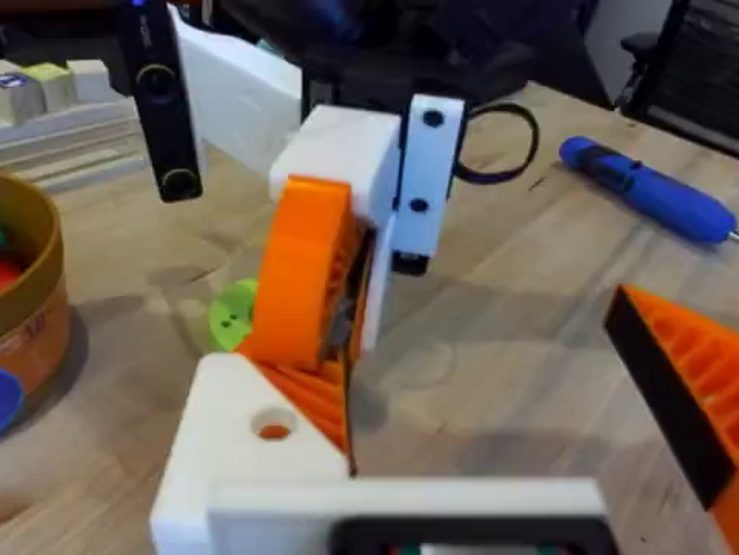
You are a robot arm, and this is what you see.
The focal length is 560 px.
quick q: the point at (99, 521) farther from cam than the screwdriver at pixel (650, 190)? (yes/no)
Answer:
No.
